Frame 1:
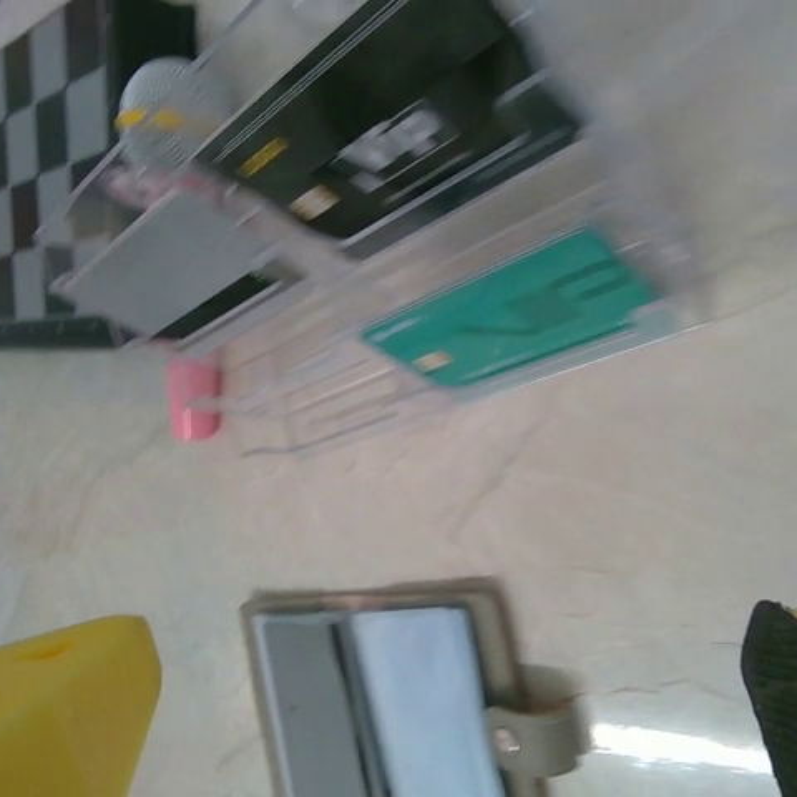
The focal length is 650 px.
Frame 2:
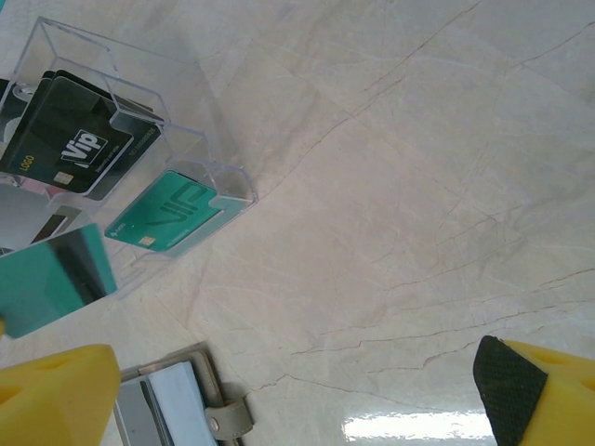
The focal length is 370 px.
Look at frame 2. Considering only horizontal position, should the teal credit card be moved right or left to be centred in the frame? right
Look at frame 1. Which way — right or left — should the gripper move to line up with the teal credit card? right
